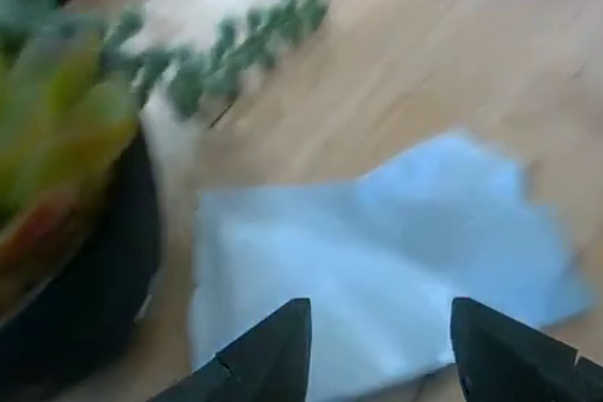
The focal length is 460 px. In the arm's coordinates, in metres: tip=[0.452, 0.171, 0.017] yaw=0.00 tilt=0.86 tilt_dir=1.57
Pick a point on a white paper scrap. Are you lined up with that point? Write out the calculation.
White paper scrap: pixel (375, 267)
Spot straight below the gripper: (378, 321)
Gap right in the picture ≈ -0.001 m
Gap up in the picture ≈ 0.014 m
Picture right, in the arm's axes = (cos(yaw), sin(yaw)) = (cos(0.00), sin(0.00)) = (1.000, 0.000)
Picture up, in the arm's axes = (-sin(yaw), cos(yaw)) = (0.000, 1.000)
Move = gap right × picture right + gap up × picture up = -0.001 × (1.000, 0.000) + 0.014 × (0.000, 1.000) = (-0.001, 0.014) m
New position = tip + move = (0.452, 0.171) + (-0.001, 0.014) = (0.451, 0.185) m
Distance to move = √((-0.001)² + 0.014²) = 0.014 m
Lined up (within 0.02 m)? 0.014 < 0.02, so yes
